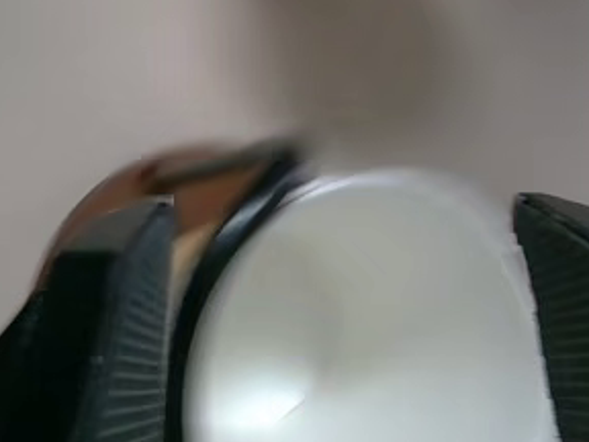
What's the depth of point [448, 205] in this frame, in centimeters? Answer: Approximately 16.8 centimeters.
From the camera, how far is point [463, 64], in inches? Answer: It's about 11.5 inches away.
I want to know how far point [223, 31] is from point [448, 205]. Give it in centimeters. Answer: They're about 12.0 centimeters apart.
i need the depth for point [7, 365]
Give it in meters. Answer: Maybe 0.070 meters.
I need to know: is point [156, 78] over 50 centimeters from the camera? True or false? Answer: false
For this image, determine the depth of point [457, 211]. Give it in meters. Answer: Close to 0.168 meters.
